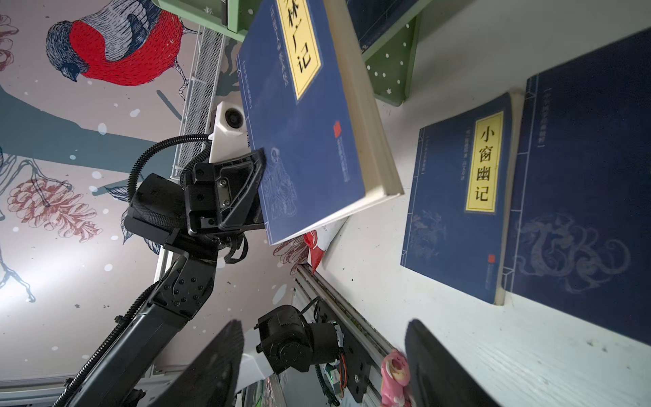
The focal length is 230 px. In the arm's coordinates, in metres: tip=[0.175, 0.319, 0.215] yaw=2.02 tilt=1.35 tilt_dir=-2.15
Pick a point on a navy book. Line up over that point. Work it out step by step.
Navy book: pixel (577, 262)
Spot straight below the gripper: (576, 332)
Offset right in the picture ~ 0.024 m
Offset up in the picture ~ 0.041 m
Picture right, in the arm's axes = (cos(yaw), sin(yaw)) = (cos(2.02), sin(2.02)) = (-0.434, 0.901)
Picture up, in the arm's axes = (-sin(yaw), cos(yaw)) = (-0.901, -0.434)
Move = offset right * picture right + offset up * picture up = 0.024 * (-0.434, 0.901) + 0.041 * (-0.901, -0.434) = (-0.047, 0.004) m
New position = tip + move = (0.175, 0.319) + (-0.047, 0.004) = (0.128, 0.323) m
Length of the move = sqrt((-0.047)**2 + 0.004**2) = 0.047 m
Lined up to begin with (within 0.02 m)? 0.047 >= 0.02, so no
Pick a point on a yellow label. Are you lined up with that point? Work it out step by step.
Yellow label: pixel (482, 185)
Spot straight below the gripper: (576, 332)
Offset right in the picture ~ -0.014 m
Offset up in the picture ~ 0.123 m
Picture right, in the arm's axes = (cos(yaw), sin(yaw)) = (cos(2.02), sin(2.02)) = (-0.434, 0.901)
Picture up, in the arm's axes = (-sin(yaw), cos(yaw)) = (-0.901, -0.434)
Move = offset right * picture right + offset up * picture up = -0.014 * (-0.434, 0.901) + 0.123 * (-0.901, -0.434) = (-0.105, -0.066) m
New position = tip + move = (0.175, 0.319) + (-0.105, -0.066) = (0.070, 0.253) m
Length of the move = sqrt((-0.105)**2 + (-0.066)**2) = 0.124 m
Lined up (within 0.02 m)? 0.124 >= 0.02, so no
